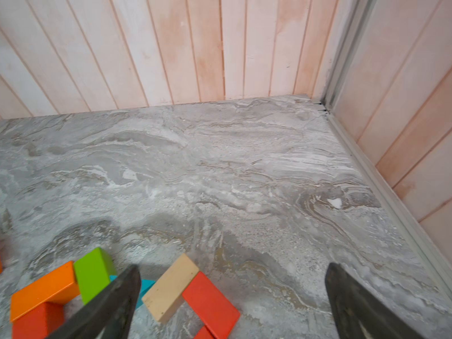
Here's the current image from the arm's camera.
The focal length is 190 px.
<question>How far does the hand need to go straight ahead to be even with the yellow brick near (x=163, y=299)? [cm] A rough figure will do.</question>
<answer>The gripper's remaining advance to be level with the yellow brick near (x=163, y=299) is 6 cm.</answer>
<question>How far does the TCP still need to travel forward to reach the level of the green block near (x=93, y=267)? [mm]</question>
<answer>Measured along the approach axis, the fingertips are short of the green block near (x=93, y=267) by 87 mm.</answer>
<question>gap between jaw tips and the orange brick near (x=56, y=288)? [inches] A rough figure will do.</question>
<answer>Measured from the fingertips, the orange brick near (x=56, y=288) is 10 in away.</answer>
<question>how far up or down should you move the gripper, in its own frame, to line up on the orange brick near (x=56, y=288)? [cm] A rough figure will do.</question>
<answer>For the arm to point straight at the orange brick near (x=56, y=288), its up/down shift in the gripper's frame is 12 cm down.</answer>
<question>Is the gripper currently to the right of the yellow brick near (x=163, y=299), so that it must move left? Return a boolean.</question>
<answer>true</answer>
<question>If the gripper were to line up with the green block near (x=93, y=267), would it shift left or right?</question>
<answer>Horizontally, the green block near (x=93, y=267) is offset from the gripper to the left.</answer>
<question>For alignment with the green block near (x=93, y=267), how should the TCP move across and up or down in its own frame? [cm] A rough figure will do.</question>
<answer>Aligning the claw with the green block near (x=93, y=267) in the end effector's frame takes 17 cm left and 11 cm down.</answer>
